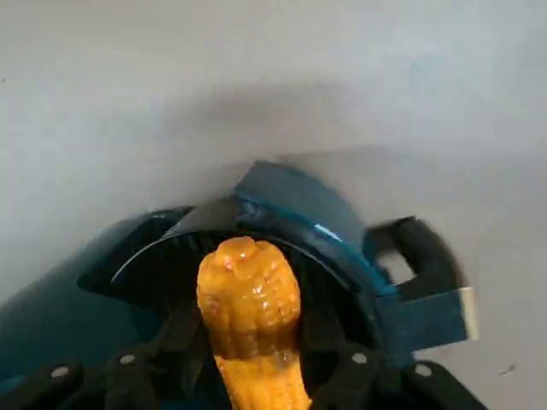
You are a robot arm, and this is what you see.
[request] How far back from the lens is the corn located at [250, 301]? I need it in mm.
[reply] About 121 millimetres
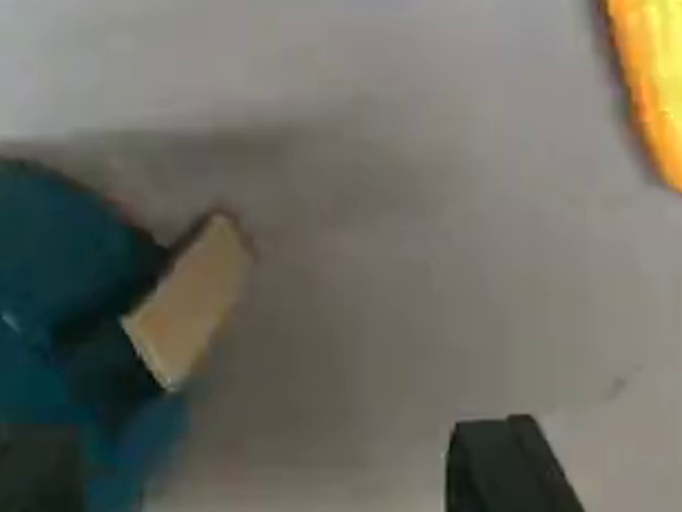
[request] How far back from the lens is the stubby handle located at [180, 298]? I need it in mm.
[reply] About 371 millimetres
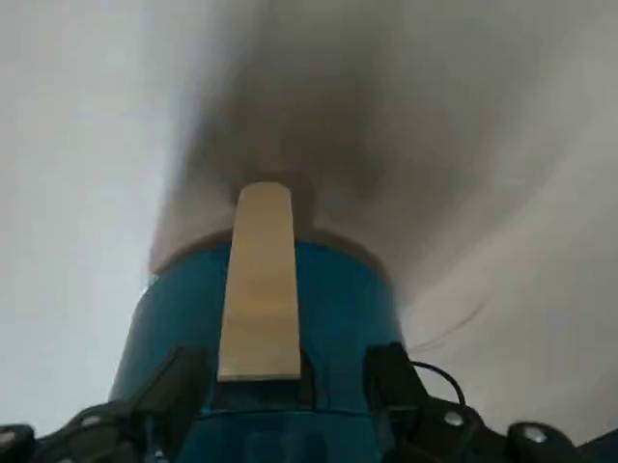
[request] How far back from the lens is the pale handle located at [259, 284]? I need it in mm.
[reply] About 179 millimetres
